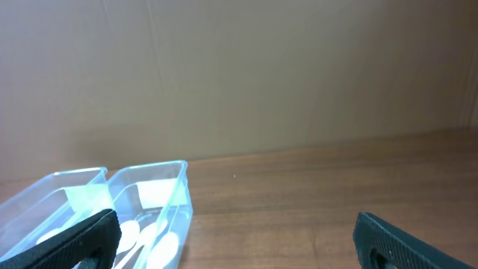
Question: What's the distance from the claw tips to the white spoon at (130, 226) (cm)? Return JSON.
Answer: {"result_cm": 38.6}

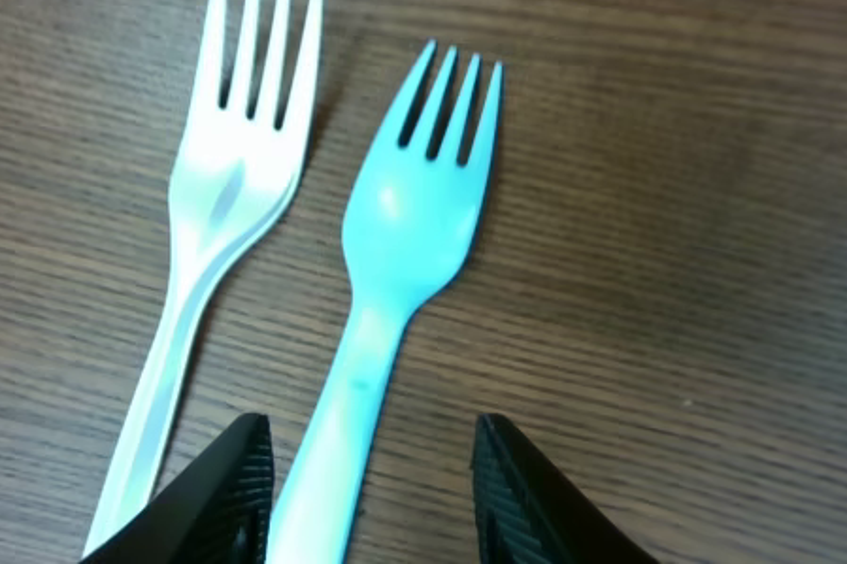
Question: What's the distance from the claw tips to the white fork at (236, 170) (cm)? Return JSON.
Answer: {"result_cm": 6.7}

